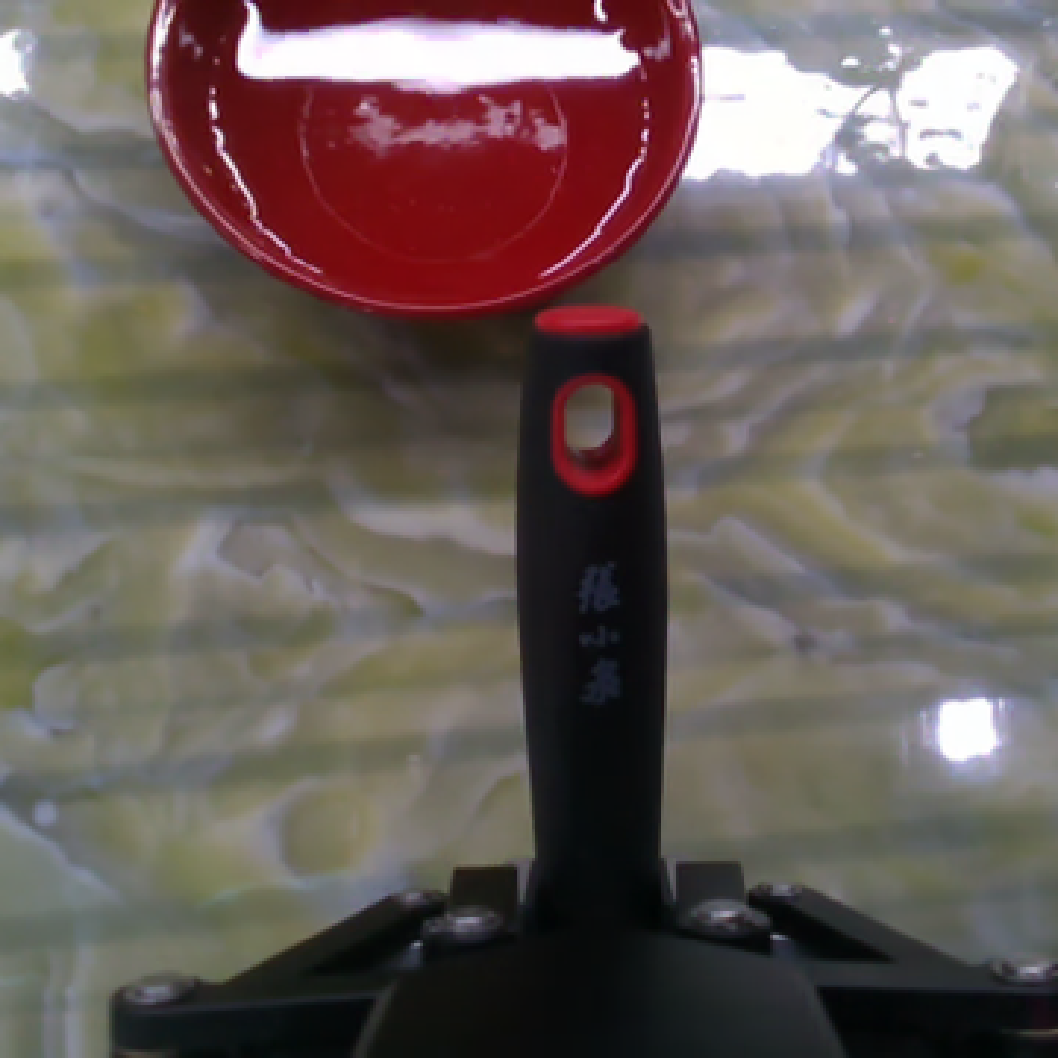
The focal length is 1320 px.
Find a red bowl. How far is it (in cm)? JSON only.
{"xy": [427, 157], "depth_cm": 43.4}
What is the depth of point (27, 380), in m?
0.412
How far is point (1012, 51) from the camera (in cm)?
47.8
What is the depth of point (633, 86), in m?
0.427
